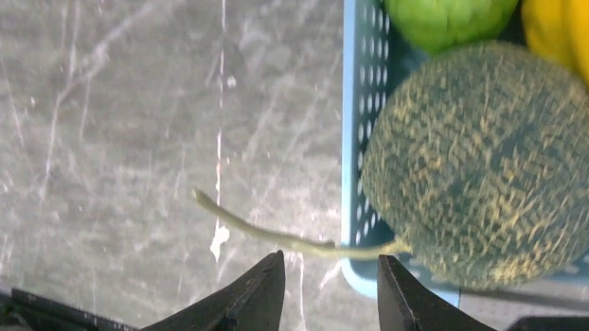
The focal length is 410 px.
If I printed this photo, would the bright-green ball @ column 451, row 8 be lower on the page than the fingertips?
no
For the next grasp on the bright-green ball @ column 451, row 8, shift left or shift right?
right
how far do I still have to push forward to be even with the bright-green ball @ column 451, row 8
approx. 11.2 centimeters
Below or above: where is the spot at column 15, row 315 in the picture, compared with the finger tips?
below
